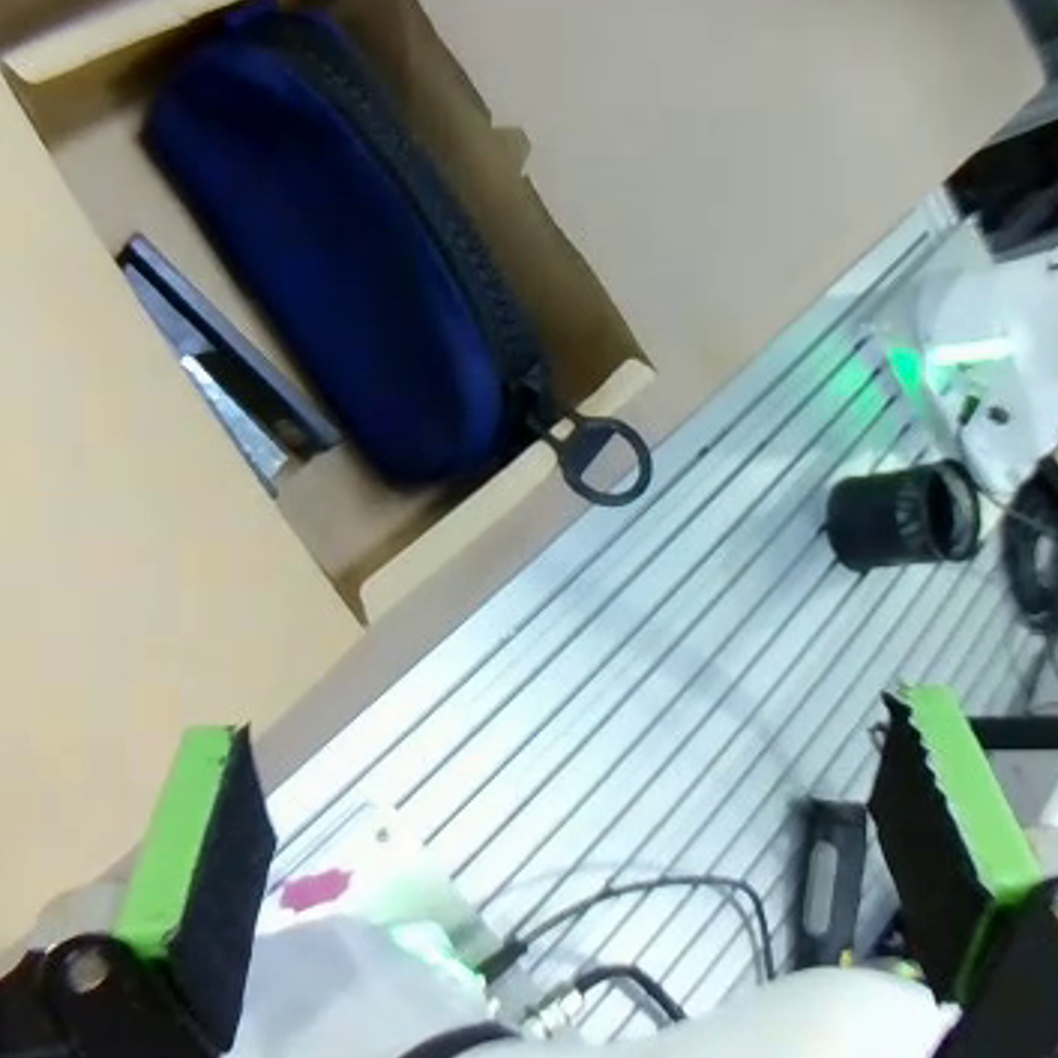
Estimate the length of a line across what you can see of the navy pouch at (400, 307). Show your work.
True size: about 21.5 cm
Opposite edges: (203, 39), (508, 455)
Size in the image = sqrt((508 - 203)^2 + (455 - 39)^2) = 516 px
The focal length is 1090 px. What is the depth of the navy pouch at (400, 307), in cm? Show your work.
Distance from the camera = focal length * true size / size in the image = 1090 * 21.5 / 516 = 45.4 cm
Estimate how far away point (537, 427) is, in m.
0.447
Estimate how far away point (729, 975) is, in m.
0.737
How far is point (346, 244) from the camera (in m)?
0.432
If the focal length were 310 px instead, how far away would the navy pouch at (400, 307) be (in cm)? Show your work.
Distance from the camera = focal length * true size / size in the image = 310 * 21.5 / 516 = 12.9 cm
